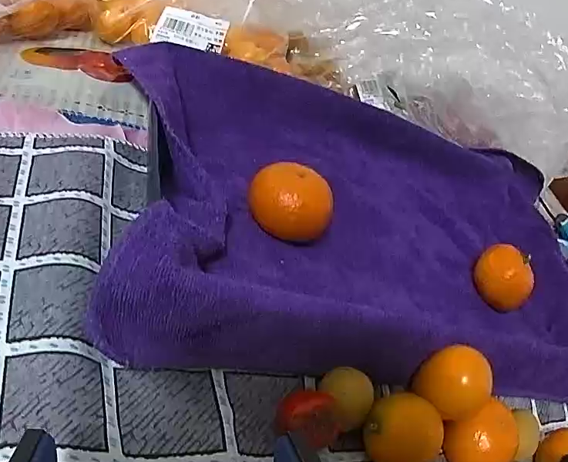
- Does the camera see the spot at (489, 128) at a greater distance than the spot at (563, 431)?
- yes
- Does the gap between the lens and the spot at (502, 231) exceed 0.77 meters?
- no
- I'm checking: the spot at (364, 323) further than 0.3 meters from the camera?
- no
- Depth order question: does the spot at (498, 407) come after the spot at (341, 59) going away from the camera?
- no
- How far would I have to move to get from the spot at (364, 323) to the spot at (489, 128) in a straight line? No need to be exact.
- about 0.33 meters
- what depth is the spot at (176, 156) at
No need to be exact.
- about 0.22 meters
